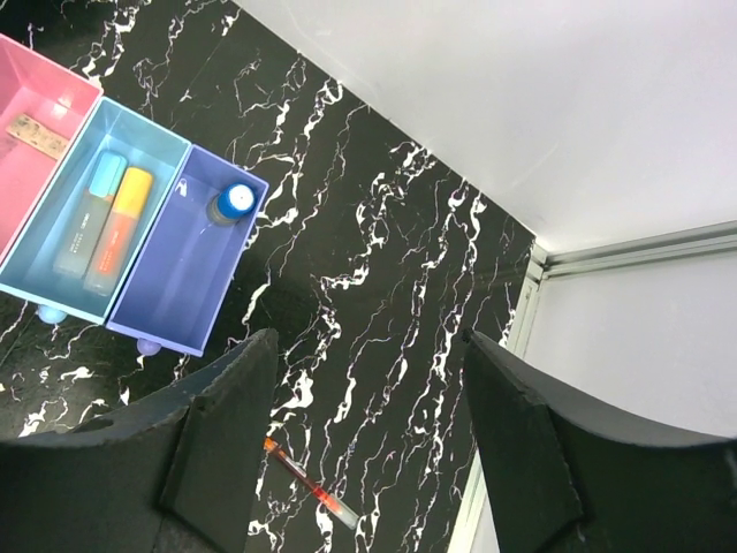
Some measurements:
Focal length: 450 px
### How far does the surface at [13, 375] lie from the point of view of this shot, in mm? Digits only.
365

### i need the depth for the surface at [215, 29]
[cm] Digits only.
48.4

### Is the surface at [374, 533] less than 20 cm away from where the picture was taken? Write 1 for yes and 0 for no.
0

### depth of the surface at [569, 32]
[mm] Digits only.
396

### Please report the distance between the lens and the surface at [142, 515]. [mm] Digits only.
64

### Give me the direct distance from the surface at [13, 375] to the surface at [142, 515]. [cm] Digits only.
40.0

